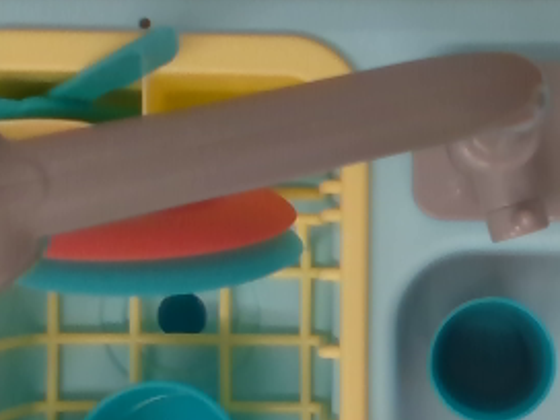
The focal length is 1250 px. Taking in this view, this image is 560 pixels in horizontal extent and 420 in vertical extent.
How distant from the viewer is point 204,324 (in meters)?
0.47

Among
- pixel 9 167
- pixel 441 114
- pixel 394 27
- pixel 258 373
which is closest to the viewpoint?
pixel 9 167

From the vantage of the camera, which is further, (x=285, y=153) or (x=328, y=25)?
(x=328, y=25)

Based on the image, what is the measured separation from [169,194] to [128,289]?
125mm

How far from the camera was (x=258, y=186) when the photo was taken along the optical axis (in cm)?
23.9

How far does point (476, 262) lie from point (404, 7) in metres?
0.10

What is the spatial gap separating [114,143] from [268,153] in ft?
0.09

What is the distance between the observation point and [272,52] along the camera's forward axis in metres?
0.41

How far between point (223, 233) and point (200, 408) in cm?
10.9

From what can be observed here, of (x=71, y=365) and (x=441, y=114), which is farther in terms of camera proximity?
(x=71, y=365)

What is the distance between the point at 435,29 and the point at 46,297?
174 millimetres

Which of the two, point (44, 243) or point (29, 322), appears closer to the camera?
point (44, 243)

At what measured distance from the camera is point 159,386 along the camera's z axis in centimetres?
42.2

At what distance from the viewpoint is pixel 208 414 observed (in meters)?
0.45

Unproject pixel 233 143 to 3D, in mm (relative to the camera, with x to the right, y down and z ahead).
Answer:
(-8, -12, 234)

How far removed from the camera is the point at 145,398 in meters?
0.45

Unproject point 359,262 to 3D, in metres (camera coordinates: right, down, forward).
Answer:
(0.025, 0.017, 0.398)

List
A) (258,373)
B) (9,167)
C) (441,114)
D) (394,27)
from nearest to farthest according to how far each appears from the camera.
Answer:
(9,167), (441,114), (394,27), (258,373)

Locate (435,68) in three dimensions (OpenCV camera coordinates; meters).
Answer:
(0.032, -0.029, 0.255)

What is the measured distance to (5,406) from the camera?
0.45 metres

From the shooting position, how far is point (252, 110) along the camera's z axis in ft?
0.78

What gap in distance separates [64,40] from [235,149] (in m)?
0.20

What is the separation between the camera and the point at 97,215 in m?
0.23
